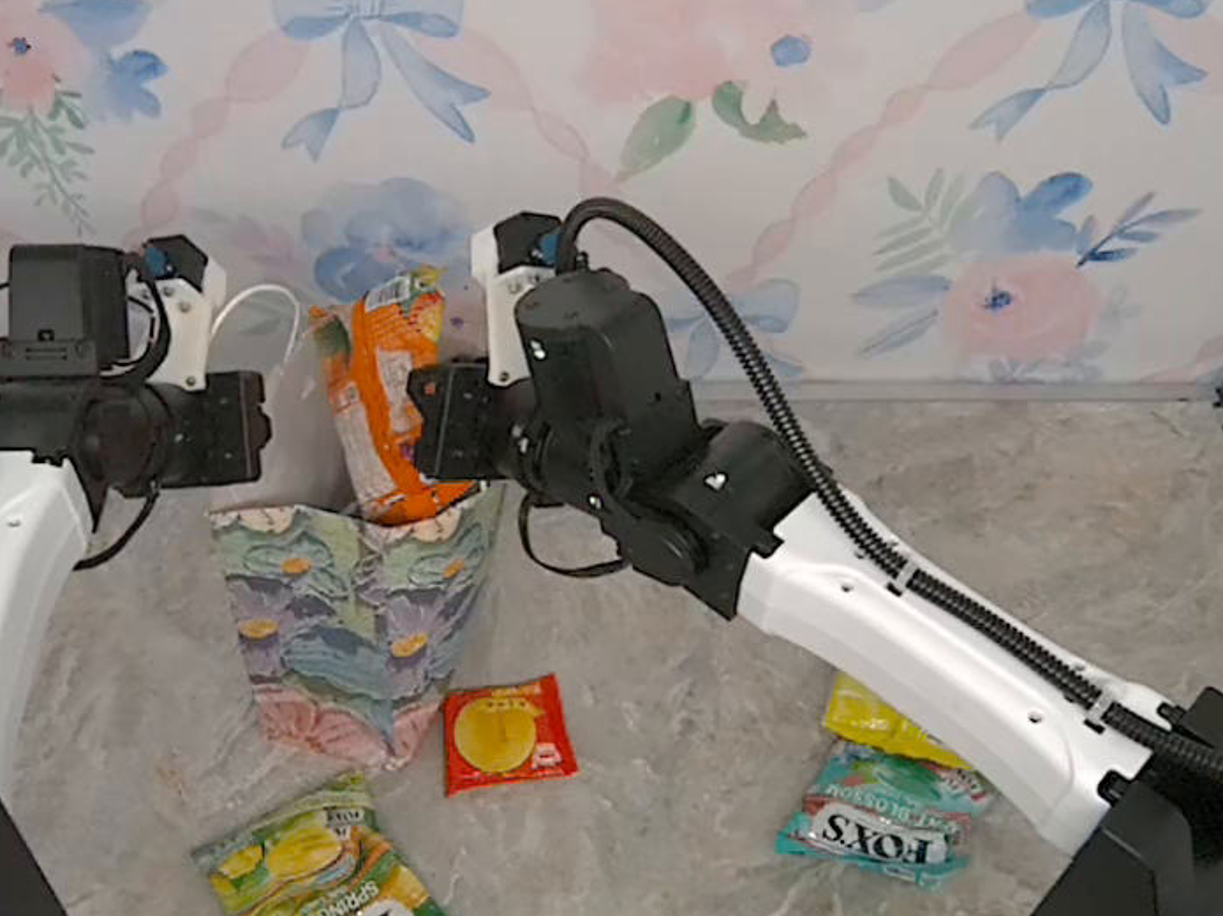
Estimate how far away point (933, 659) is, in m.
0.55
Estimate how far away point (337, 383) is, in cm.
85.2
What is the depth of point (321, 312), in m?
0.87
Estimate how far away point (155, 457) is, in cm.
72.5
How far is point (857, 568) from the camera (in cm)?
57.3
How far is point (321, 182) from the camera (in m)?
1.09
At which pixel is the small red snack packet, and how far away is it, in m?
(501, 737), 0.989 m
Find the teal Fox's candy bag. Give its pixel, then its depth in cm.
(906, 816), 91.9 cm
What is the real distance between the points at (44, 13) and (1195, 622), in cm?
101.9
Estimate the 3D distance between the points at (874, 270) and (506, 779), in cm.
56.2
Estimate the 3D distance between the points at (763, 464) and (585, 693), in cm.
45.1
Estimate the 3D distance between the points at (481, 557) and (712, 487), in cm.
30.2
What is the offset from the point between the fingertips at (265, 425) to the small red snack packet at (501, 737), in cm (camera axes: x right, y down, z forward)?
15.3, 22.5, 11.6
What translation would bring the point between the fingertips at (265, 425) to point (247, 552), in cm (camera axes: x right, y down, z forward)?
-0.2, 8.3, -4.5
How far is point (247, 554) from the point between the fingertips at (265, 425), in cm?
9.6
